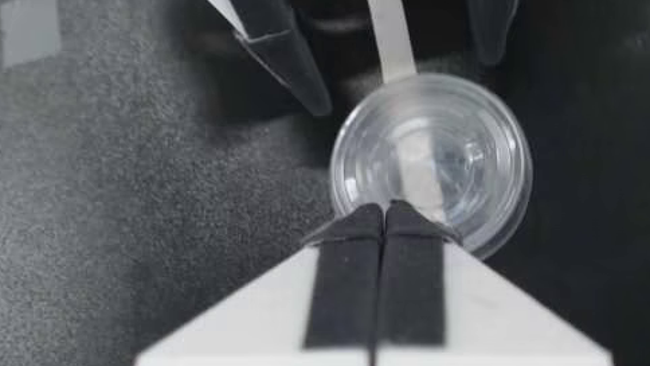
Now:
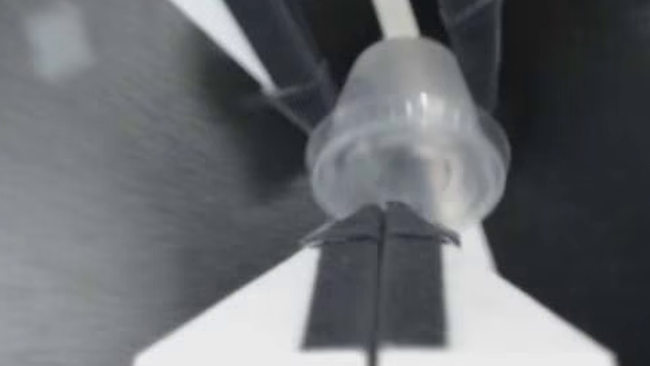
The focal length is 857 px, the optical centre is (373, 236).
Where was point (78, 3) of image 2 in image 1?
out of view
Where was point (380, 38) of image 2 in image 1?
[376, 69]
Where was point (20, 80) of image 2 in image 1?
out of view
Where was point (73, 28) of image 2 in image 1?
[45, 17]
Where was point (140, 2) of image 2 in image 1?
out of view
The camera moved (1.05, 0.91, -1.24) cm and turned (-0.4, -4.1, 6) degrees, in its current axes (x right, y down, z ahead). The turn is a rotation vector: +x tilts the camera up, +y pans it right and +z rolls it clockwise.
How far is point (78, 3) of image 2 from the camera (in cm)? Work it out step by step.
Match in image 1: out of view, so can't triangulate
Depth ≈ 27.6 cm
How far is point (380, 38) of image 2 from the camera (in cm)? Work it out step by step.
Match in image 1: (376, 69)
Lens distortion: small
Without the rotation = (376, 69) rotated by (0.4, 4.1, -6) degrees = (420, 60)
Shift in x = 420 − 380 = 40 px
Pixels from centre = 420 − 373 = 47 px
Depth = (focal length × move right − pixels from centre × move ahead) ÷ shift = (857 × 1.05 − 47 × (-1.24)) ÷ 40 = (899.85 − (-58.28)) ÷ 40 = 958.13 ÷ 40 = 24.0 cm
